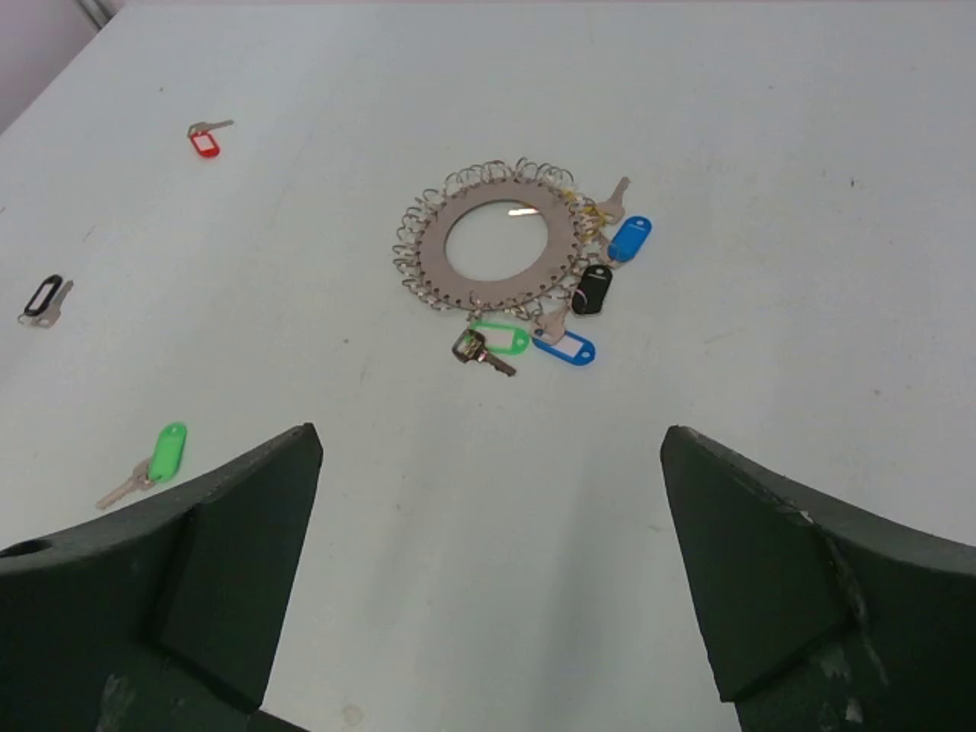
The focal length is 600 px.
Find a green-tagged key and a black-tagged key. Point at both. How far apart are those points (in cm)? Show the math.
Green-tagged key: pixel (168, 453), depth ≈ 44.4 cm
Black-tagged key: pixel (595, 282), depth ≈ 44.2 cm
Difference in the image plane ≈ 34.4 cm
Depth difference = 44.4 − 44.2 = 0.2 cm
Total distance = √(difference in the image plane² + depth difference²) = √(34.4² + 0.2²) = 34.4 cm
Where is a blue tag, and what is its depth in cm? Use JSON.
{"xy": [629, 240], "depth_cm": 46.1}
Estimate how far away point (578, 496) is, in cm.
37.6
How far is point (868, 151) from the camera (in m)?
0.463
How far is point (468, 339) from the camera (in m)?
0.447
